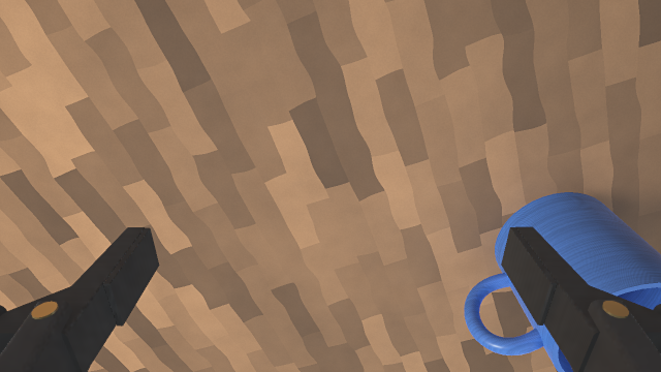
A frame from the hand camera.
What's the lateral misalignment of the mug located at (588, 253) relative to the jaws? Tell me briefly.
Looks like 14.1 cm right.
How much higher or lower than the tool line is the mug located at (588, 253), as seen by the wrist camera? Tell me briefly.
Target offset 6.3 cm down.
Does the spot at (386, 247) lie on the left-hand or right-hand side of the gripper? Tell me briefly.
Right, I think.
